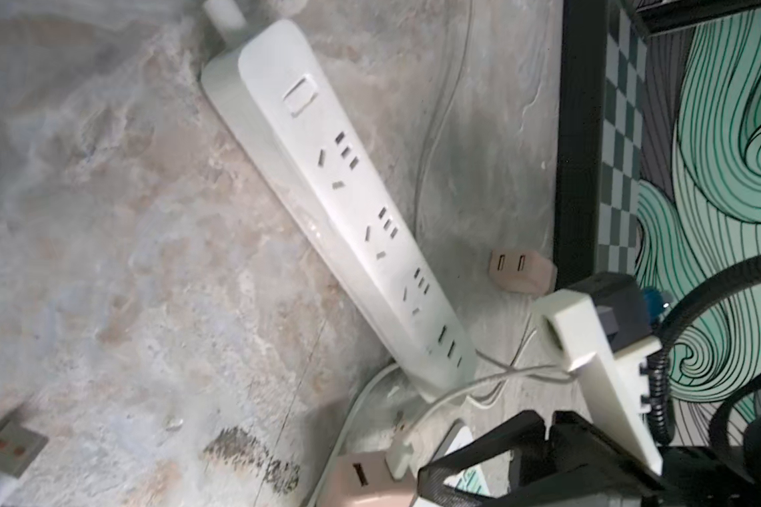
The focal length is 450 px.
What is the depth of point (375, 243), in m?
0.223
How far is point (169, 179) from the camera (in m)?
0.173
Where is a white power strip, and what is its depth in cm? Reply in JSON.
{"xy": [267, 87], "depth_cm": 17.4}
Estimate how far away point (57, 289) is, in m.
0.148
